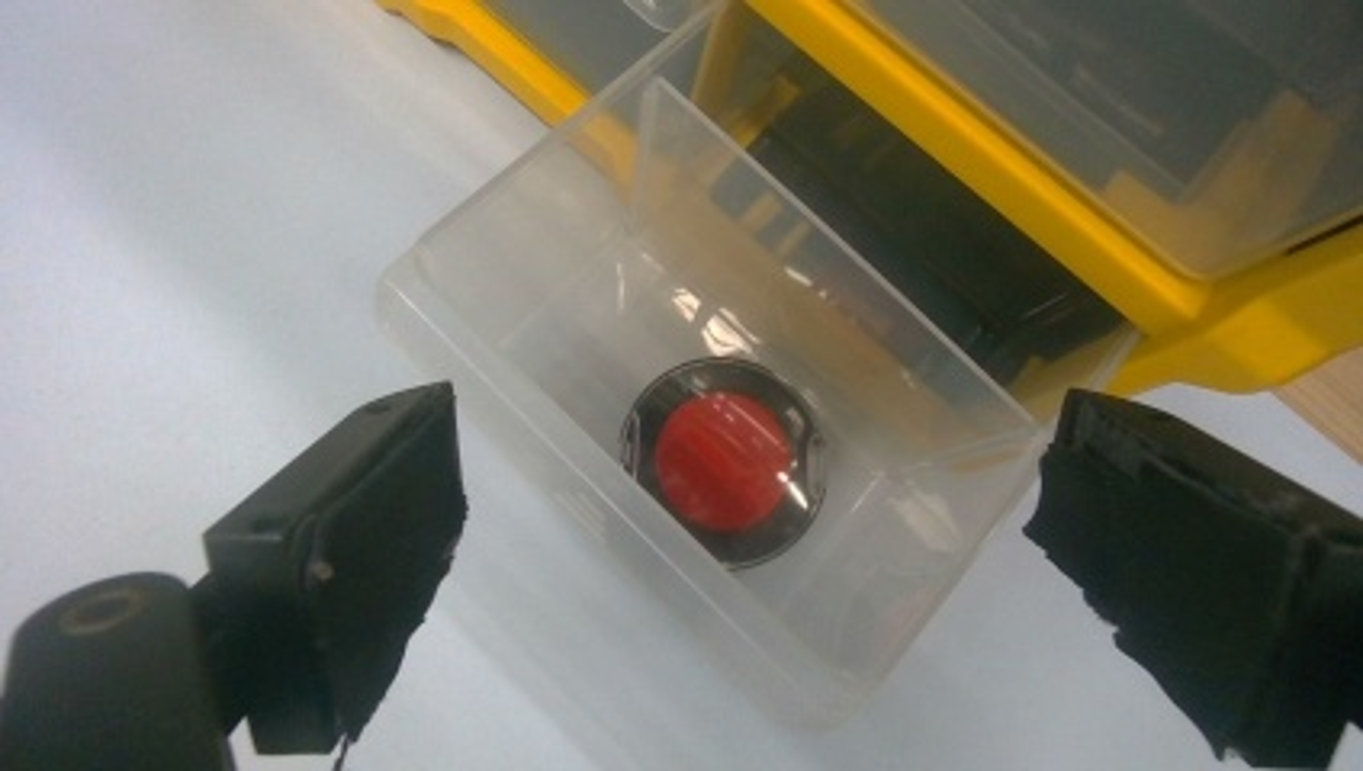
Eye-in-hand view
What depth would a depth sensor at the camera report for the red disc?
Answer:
20.0 cm.
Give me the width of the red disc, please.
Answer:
3.9 cm.
